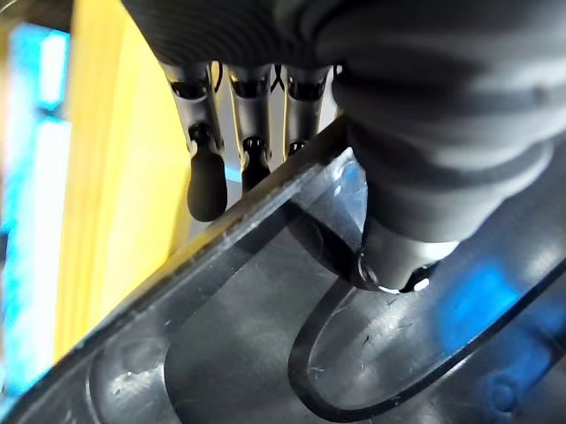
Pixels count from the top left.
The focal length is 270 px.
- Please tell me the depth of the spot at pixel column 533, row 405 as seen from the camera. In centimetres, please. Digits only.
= 20.0
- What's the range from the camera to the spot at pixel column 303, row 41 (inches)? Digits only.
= 2.4
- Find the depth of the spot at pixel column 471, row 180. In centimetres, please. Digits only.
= 5.7
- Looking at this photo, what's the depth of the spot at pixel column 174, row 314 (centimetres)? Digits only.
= 9.4
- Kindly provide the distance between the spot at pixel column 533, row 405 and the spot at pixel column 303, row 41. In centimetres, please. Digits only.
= 29.4
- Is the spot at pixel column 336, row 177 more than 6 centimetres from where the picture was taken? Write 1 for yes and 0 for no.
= 1
